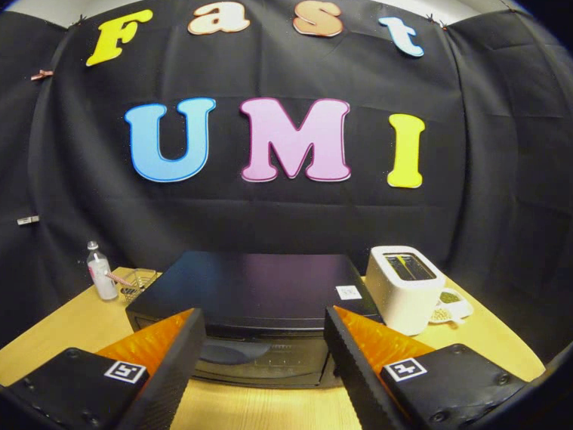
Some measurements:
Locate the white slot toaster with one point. (x=404, y=286)
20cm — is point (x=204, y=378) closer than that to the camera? Nope.
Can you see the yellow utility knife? Nope.
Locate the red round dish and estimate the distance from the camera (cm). No red round dish in view, so I can't say.
